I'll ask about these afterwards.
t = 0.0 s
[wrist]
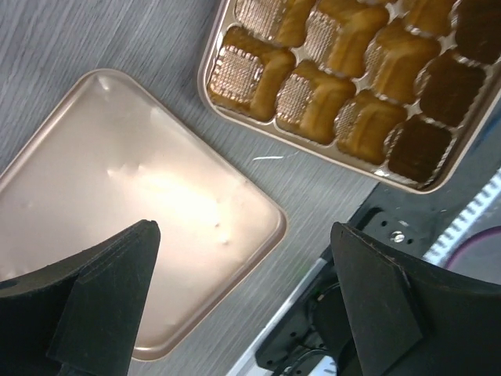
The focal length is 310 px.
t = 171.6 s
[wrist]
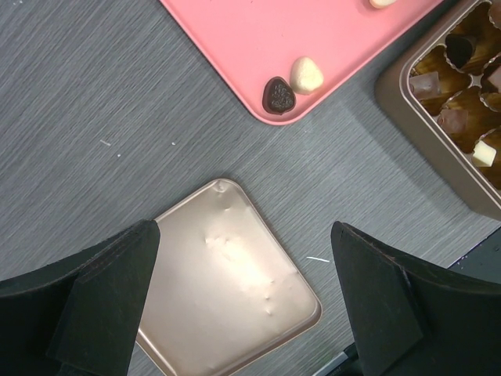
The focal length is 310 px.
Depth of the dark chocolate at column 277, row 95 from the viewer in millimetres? 272 millimeters.
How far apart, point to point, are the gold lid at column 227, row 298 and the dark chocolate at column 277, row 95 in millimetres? 211 millimeters.
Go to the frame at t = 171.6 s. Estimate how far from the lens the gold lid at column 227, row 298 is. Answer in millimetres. 325 millimeters.
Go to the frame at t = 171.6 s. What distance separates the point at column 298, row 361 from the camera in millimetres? 339 millimeters.
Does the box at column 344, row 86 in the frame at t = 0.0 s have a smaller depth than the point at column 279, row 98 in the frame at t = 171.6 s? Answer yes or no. Yes.
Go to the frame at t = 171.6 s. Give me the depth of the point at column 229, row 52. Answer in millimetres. 280 millimeters.
